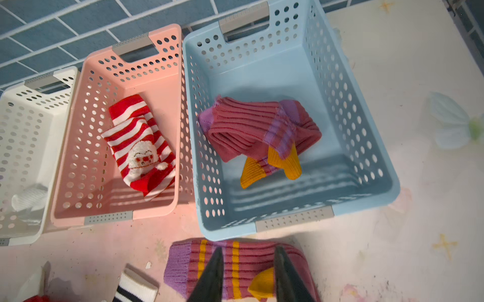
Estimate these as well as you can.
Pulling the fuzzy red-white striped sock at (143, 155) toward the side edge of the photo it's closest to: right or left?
Left
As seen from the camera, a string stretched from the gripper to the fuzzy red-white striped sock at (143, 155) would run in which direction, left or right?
Left
